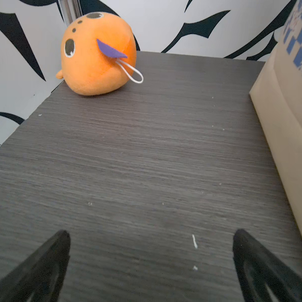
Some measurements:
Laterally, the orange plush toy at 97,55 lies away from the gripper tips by 0.064 m to the left.
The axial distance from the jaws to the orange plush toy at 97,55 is 0.177 m.
